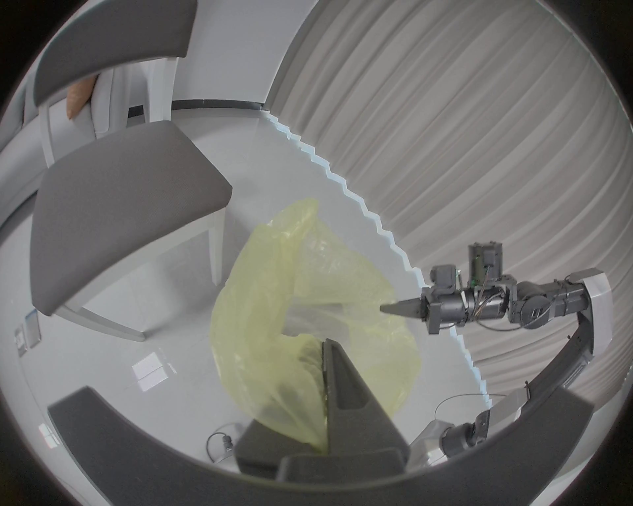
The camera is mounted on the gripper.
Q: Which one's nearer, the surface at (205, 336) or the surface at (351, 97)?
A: The surface at (205, 336)
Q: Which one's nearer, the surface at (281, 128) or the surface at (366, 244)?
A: The surface at (366, 244)
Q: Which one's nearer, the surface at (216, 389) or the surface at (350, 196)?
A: The surface at (216, 389)
